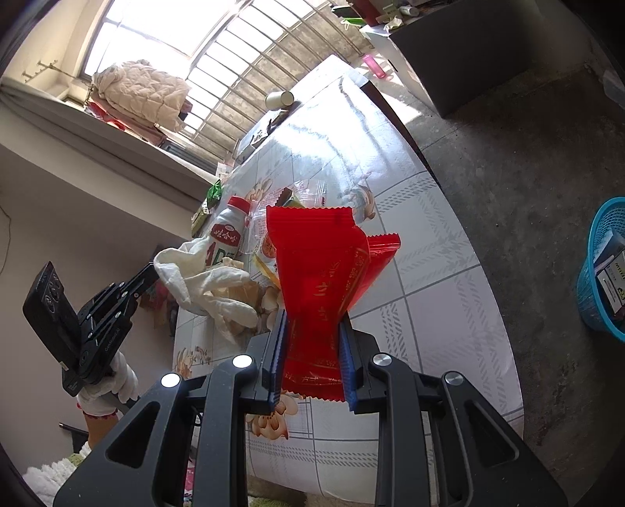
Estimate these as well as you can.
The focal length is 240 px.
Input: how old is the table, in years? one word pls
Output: Unknown
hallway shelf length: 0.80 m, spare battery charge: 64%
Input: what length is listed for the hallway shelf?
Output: The hallway shelf is listed as 0.80 m long.
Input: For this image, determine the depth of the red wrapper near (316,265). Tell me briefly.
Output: The camera is 11.4 cm from the red wrapper near (316,265).
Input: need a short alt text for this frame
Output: A gripper holds a shiny red packet over a cluttered table near a barred window.
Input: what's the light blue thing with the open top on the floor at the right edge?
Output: It's a light blue plastic basket with some items in it.
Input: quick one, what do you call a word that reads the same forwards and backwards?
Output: It's called a palindrome.
